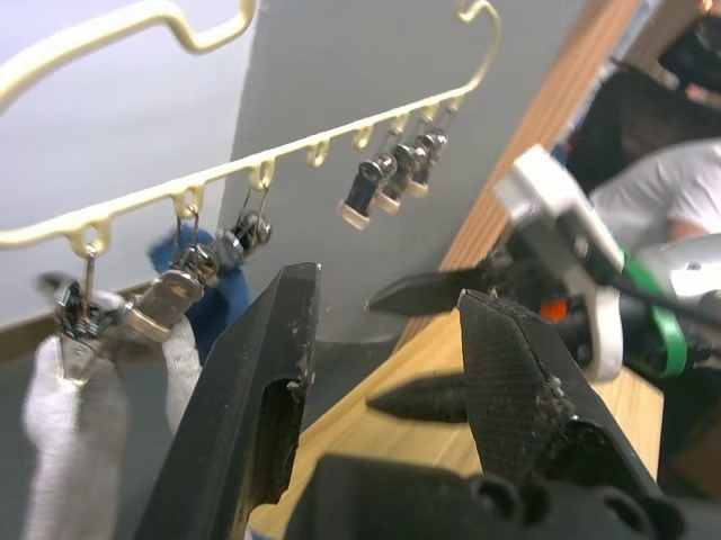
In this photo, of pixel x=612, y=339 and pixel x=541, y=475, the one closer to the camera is pixel x=541, y=475.
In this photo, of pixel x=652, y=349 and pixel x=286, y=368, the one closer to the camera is pixel x=286, y=368.
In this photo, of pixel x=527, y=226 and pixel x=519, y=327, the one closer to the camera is pixel x=519, y=327.
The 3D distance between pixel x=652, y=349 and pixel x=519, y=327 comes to 17 cm.
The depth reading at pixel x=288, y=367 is 7 cm.
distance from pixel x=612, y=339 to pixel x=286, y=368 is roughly 17 cm
